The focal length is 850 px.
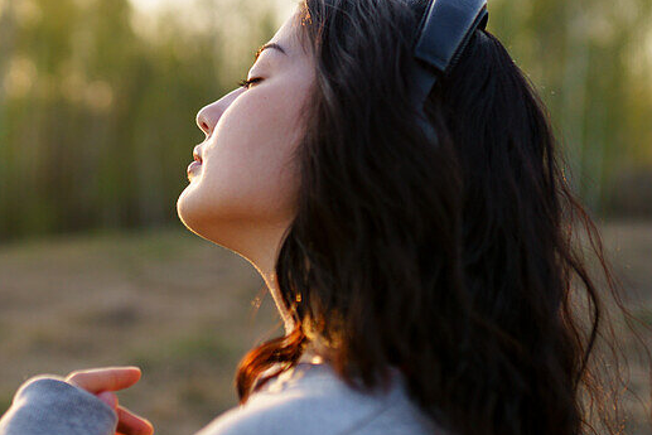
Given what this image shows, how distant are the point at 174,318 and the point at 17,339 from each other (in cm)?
198

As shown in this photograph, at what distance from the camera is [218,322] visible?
366 inches

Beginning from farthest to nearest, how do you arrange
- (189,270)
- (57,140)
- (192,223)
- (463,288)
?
(57,140), (189,270), (192,223), (463,288)

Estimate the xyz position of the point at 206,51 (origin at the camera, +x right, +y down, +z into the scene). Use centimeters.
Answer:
(-314, -435, 2185)

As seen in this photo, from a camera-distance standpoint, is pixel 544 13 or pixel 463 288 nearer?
pixel 463 288

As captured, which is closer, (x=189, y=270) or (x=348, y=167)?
(x=348, y=167)

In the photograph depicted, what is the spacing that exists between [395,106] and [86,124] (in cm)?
2211

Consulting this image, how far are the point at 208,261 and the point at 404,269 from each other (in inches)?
496

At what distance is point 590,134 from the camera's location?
20.7 meters

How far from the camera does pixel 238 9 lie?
21.5 m

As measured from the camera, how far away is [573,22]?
18716 millimetres

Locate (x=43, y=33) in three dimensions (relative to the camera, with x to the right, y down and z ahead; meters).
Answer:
(-6.81, -4.45, 19.79)

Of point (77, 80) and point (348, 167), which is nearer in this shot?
point (348, 167)

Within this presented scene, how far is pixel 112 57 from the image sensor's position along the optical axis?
2122 cm

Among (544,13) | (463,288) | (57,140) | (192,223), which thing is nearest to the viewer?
(463,288)

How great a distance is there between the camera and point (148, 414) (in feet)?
19.3

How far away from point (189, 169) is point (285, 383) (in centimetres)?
45

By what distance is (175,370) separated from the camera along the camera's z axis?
711cm

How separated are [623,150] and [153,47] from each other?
1255 cm

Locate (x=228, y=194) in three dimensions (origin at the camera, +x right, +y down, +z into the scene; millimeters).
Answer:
(-119, -28, 1023)

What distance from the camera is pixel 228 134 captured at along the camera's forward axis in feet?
3.41

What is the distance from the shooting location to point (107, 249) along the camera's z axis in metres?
14.5

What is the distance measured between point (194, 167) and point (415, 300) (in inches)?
18.3
